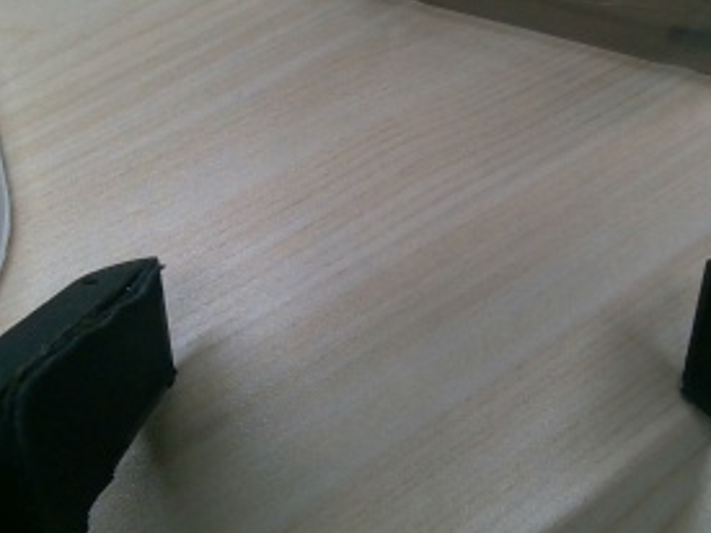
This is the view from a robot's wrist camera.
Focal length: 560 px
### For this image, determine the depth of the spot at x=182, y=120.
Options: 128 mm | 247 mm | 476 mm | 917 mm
128 mm

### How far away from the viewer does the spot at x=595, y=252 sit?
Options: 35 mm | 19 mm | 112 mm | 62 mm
112 mm

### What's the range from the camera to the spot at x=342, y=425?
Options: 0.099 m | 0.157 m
0.099 m

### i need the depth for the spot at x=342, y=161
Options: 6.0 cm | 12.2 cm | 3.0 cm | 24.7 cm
12.2 cm

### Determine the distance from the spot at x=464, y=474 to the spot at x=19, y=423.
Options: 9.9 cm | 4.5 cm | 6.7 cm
6.7 cm

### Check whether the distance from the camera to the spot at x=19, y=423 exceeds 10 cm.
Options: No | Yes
No

